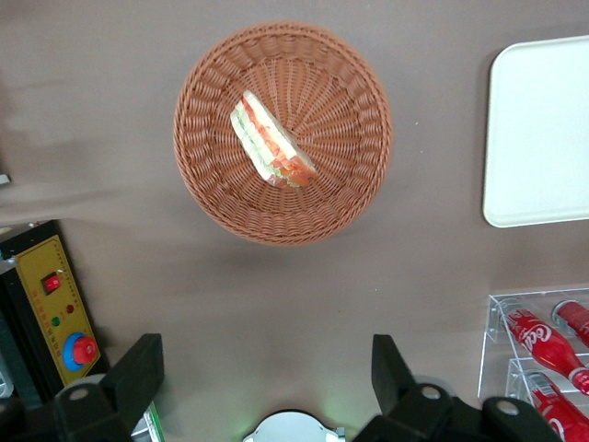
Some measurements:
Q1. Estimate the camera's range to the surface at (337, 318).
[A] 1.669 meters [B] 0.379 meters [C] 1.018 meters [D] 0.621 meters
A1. D

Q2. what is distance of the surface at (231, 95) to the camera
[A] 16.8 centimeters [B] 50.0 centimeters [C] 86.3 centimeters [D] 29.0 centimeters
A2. B

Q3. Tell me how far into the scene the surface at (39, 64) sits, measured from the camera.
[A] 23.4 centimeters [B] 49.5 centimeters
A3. B

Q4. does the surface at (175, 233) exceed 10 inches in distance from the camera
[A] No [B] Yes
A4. B

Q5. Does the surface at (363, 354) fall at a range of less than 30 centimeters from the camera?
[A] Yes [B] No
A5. B

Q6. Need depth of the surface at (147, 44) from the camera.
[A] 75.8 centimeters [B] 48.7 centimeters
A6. B

